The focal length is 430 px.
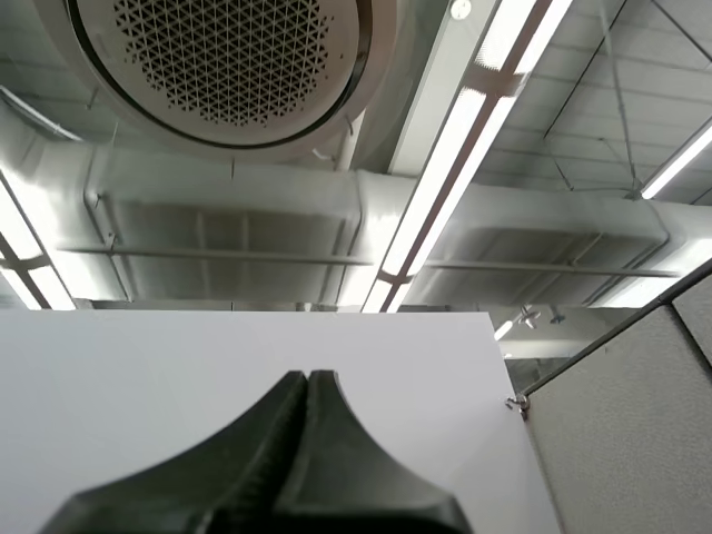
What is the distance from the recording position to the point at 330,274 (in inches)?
100.20

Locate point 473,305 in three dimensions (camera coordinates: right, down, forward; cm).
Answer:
(78.7, 23.5, 296.5)

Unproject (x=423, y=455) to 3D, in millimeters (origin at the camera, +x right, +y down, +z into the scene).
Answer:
(101, 289, 673)

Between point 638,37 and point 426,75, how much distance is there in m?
1.11

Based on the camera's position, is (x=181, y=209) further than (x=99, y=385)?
Yes

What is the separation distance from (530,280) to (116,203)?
2363 mm

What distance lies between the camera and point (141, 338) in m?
0.68

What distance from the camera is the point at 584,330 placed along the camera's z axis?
3497mm

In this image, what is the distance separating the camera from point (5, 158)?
1835 millimetres

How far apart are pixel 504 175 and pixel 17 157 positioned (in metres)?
2.64

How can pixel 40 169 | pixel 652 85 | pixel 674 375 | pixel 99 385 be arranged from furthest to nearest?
pixel 652 85 > pixel 40 169 > pixel 99 385 > pixel 674 375

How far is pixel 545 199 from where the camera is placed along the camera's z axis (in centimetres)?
252.3

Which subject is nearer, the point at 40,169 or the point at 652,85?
the point at 40,169

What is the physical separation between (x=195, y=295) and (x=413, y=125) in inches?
63.26

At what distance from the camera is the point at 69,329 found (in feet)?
2.18

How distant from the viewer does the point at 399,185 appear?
7.812 ft

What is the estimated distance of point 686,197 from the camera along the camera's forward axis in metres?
3.00

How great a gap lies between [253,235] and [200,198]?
1.056ft

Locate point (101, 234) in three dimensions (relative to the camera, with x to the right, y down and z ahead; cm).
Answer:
(-127.4, -18.4, 212.0)

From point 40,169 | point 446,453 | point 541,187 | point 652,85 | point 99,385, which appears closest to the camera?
point 99,385

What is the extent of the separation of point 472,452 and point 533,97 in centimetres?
220.4

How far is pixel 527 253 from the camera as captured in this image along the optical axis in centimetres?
253.9

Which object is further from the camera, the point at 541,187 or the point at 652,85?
the point at 541,187
